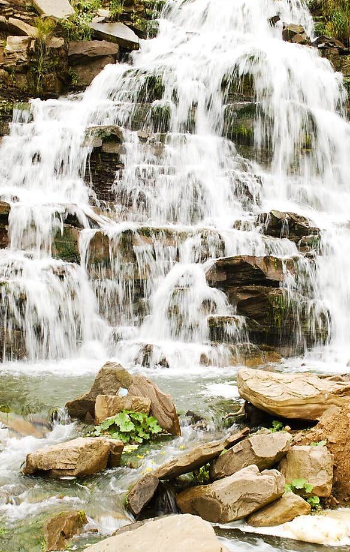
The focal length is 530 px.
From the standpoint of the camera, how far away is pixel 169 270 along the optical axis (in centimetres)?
1104

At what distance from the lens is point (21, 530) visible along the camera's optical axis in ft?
13.2

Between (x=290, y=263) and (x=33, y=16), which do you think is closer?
(x=290, y=263)

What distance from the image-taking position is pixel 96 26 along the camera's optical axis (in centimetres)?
1817

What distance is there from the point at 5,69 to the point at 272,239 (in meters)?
9.82

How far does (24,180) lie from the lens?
1377cm

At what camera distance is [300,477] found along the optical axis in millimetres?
4528

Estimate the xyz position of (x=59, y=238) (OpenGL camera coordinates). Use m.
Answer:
(-2.38, 0.76, -11.16)

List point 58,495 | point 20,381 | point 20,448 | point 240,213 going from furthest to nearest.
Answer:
1. point 240,213
2. point 20,381
3. point 20,448
4. point 58,495

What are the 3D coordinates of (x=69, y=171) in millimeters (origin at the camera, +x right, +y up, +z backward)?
(-2656, 2621, -13757)

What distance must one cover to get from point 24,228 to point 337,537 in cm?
902

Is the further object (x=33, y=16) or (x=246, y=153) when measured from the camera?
(x=33, y=16)

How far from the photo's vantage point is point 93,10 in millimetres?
19141

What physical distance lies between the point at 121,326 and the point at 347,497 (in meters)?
6.69

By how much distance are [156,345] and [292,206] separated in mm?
6421

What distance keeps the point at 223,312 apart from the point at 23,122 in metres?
8.74

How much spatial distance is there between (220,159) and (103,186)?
3370 mm

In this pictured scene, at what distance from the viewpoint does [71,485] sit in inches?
191

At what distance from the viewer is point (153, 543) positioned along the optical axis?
337 cm

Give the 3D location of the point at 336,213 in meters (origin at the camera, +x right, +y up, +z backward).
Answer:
(4.39, 1.69, -14.45)

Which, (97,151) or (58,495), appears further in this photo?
(97,151)

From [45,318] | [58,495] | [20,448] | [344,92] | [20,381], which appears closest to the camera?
[58,495]

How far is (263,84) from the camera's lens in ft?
53.8
